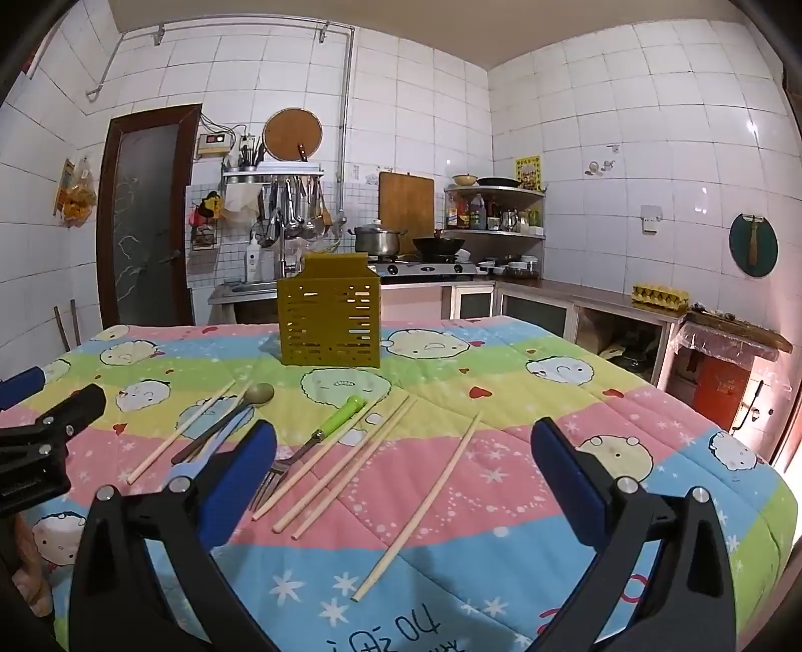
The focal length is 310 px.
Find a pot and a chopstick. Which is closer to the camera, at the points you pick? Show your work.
Pot: pixel (374, 238), depth ≈ 155.7 cm
Chopstick: pixel (421, 510), depth ≈ 18.5 cm
Compare the depths: 18.5 < 155.7
Answer: chopstick
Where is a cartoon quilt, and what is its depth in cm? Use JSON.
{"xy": [494, 557], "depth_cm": 14.0}
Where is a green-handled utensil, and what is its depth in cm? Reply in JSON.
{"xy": [355, 403], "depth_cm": 32.3}
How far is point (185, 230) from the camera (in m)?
1.368
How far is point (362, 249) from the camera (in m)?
1.587
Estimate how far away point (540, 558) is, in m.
0.132
